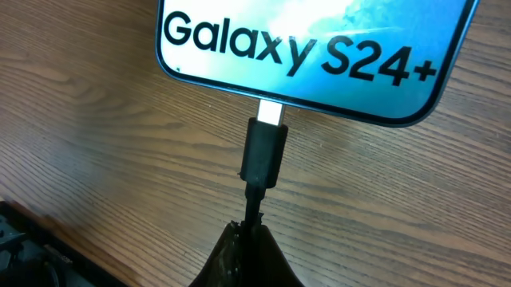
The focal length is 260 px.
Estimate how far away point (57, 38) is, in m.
0.346
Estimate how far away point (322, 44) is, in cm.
6.2
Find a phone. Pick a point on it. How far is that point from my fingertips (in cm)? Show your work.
Where the fingertips would meet: pixel (252, 237), depth ~ 9.5 cm
Phone: pixel (350, 59), depth ~ 6.1 cm
Ahead = object depth - fingertip depth = 6.1 - 9.5 = -3.4 cm
Right of the fingertips ~ 2.3 cm
Down from the fingertips ~ -5.4 cm
Straight-line distance = sqrt(ahead**2 + right**2 + down**2) = sqrt((-3.4)**2 + 2.3**2 + (-5.4)**2) = 6.8 cm
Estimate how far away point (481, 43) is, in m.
0.204
